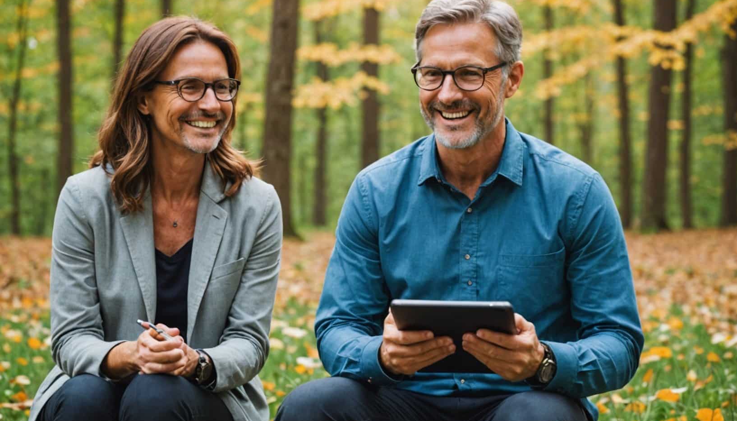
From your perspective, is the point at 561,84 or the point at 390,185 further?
the point at 561,84

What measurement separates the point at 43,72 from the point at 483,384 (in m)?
22.4

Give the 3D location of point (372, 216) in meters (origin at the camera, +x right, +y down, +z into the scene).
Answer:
(0.01, 0.02, 2.70)

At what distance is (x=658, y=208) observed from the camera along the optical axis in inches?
608

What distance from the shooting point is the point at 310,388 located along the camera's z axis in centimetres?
236

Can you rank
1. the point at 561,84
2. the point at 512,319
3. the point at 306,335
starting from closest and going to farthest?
the point at 512,319
the point at 306,335
the point at 561,84

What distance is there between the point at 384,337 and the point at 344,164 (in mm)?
30512

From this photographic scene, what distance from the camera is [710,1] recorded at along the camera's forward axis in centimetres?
1990

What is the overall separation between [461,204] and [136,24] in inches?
749

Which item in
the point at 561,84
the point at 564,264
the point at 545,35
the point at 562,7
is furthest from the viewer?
the point at 562,7

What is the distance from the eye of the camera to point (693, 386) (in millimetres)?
4043

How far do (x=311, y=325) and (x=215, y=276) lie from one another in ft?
10.7

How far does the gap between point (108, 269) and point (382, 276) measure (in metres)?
1.00

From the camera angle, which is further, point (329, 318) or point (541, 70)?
point (541, 70)

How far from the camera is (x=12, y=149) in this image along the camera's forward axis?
66.4 ft

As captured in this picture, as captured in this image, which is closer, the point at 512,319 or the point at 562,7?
the point at 512,319

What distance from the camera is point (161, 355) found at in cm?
239

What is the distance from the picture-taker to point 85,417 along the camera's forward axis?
233 centimetres

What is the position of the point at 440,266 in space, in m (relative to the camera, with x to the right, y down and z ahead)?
(0.25, 0.19, 2.58)

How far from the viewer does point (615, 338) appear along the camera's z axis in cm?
241

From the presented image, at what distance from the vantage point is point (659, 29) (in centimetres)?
1428

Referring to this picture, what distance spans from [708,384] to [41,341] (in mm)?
4122

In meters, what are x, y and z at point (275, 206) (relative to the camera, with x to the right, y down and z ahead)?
(-0.37, -0.02, 3.01)
